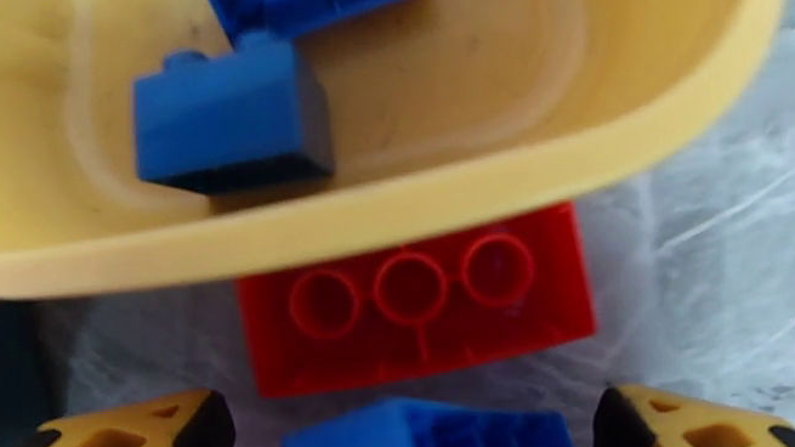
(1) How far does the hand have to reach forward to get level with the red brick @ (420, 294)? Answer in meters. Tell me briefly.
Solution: That'd be 0.012 metres.
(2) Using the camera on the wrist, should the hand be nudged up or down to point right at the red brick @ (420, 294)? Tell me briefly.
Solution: Camera frame says up.
